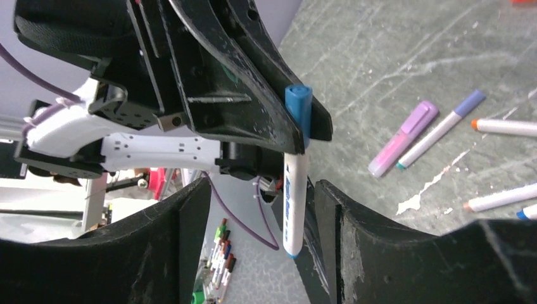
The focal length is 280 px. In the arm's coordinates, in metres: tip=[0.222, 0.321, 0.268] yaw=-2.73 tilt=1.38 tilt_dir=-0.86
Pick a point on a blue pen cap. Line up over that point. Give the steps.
Blue pen cap: pixel (299, 109)
Going straight down, the gripper lands at: (474, 216)
Offset right in the picture ≈ 0.041 m (measured in the arm's xy plane; from this camera angle, the point appears left of the landing spot)
Offset up in the picture ≈ 0.026 m
Picture right, in the arm's axes = (cos(yaw), sin(yaw)) = (cos(-2.73), sin(-2.73)) = (-0.916, -0.400)
Picture up, in the arm's axes = (-sin(yaw), cos(yaw)) = (0.400, -0.916)
Move = offset right × picture right + offset up × picture up = 0.041 × (-0.916, -0.400) + 0.026 × (0.400, -0.916) = (-0.027, -0.040) m
New position = tip + move = (0.222, 0.321) + (-0.027, -0.040) = (0.195, 0.281) m
Distance to move = √((-0.027)² + (-0.040)²) = 0.048 m
Already lined up (within 0.02 m)? 0.048 ≥ 0.02, so no
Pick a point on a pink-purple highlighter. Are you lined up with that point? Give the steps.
Pink-purple highlighter: pixel (404, 139)
Going straight down, the gripper lands at: (474, 216)
Offset right in the picture ≈ -0.053 m
Offset up in the picture ≈ 0.101 m
Picture right, in the arm's axes = (cos(yaw), sin(yaw)) = (cos(-2.73), sin(-2.73)) = (-0.916, -0.400)
Picture up, in the arm's axes = (-sin(yaw), cos(yaw)) = (0.400, -0.916)
Move = offset right × picture right + offset up × picture up = -0.053 × (-0.916, -0.400) + 0.101 × (0.400, -0.916) = (0.089, -0.071) m
New position = tip + move = (0.222, 0.321) + (0.089, -0.071) = (0.311, 0.250) m
Distance to move = √(0.089² + (-0.071)²) = 0.114 m
Lined up (within 0.02 m)? 0.114 ≥ 0.02, so no
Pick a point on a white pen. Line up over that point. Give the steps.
White pen: pixel (293, 202)
Going straight down, the gripper lands at: (474, 216)
Offset right in the picture ≈ 0.001 m
Offset up in the picture ≈ -0.008 m (measured in the arm's xy plane; from this camera angle, the point appears above the landing spot)
Picture right, in the arm's axes = (cos(yaw), sin(yaw)) = (cos(-2.73), sin(-2.73)) = (-0.916, -0.400)
Picture up, in the arm's axes = (-sin(yaw), cos(yaw)) = (0.400, -0.916)
Move = offset right × picture right + offset up × picture up = 0.001 × (-0.916, -0.400) + (-0.008) × (0.400, -0.916) = (-0.004, 0.007) m
New position = tip + move = (0.222, 0.321) + (-0.004, 0.007) = (0.218, 0.328) m
Distance to move = √((-0.004)² + 0.007²) = 0.008 m
Already lined up (within 0.02 m)? 0.008 < 0.02, so yes
